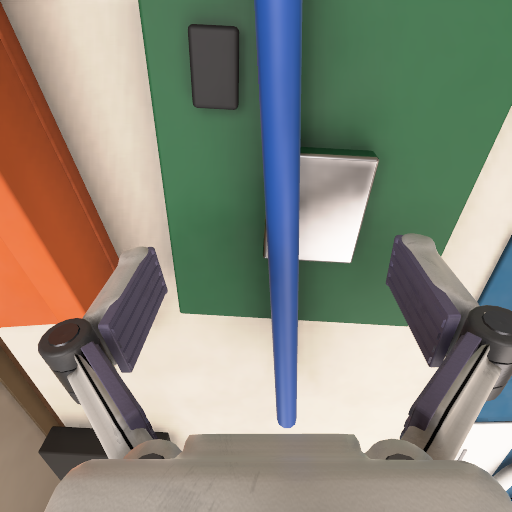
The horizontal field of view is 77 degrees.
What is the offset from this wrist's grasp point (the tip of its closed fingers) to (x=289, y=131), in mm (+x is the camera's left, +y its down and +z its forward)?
(-6, -51, -13)

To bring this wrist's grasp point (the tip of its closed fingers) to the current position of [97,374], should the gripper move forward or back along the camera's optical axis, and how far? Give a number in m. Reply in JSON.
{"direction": "back", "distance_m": 0.053}

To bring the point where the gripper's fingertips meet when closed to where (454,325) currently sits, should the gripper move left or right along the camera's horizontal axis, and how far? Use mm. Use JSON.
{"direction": "right", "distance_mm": 50}

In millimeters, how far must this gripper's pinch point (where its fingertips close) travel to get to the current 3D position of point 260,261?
58

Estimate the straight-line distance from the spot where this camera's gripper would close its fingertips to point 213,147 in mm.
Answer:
65

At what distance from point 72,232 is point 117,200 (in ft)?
0.12

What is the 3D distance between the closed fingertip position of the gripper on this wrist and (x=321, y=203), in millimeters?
43

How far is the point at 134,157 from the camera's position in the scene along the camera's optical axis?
18.8 cm

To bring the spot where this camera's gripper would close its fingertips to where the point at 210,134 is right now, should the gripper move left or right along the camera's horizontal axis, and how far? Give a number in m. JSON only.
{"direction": "left", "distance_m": 0.029}

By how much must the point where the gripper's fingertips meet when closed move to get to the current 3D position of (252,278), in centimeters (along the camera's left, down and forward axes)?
(0.9, 1.1, 6.5)

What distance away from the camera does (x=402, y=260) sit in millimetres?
118

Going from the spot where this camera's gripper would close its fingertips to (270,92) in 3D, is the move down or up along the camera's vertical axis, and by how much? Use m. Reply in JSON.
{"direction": "up", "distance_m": 0.063}

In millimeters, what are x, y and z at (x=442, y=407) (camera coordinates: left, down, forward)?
(-40, 33, 69)

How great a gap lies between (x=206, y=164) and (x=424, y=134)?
4.09 inches

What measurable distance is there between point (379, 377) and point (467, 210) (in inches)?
6.96

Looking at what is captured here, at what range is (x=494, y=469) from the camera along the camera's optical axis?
0.39m

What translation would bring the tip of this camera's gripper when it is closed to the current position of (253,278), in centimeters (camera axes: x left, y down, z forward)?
(0.9, 1.1, 6.5)

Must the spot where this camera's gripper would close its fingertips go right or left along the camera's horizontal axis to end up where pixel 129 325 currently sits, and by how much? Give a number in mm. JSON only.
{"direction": "left", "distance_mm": 50}

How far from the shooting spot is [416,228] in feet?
0.58

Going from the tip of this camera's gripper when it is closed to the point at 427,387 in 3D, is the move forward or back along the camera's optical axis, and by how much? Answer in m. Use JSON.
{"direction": "back", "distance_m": 0.061}
